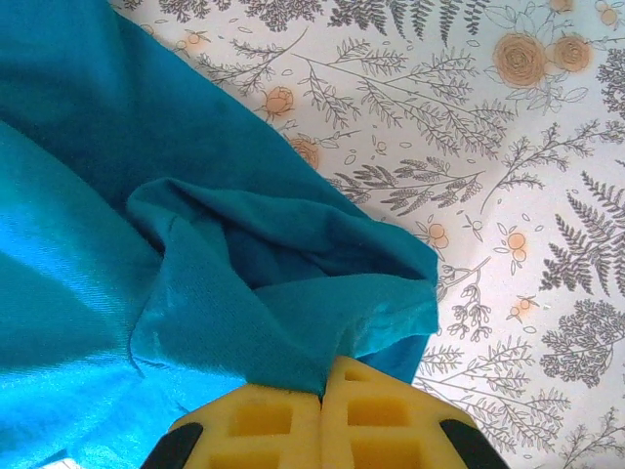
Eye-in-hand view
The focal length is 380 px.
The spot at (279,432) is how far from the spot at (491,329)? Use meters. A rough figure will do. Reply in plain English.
A straight line from the spot at (491,329) to the spot at (279,432) would be 0.22 meters long.

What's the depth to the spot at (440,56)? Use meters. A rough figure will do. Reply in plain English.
From where the picture was taken, the spot at (440,56) is about 0.26 meters away.

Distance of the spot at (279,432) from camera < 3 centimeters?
no

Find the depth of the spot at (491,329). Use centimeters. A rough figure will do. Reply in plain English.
The spot at (491,329) lies at roughly 25 centimeters from the camera.

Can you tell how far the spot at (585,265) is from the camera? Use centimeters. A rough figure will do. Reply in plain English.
The spot at (585,265) sits 26 centimeters from the camera.

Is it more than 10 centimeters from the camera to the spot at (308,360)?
no

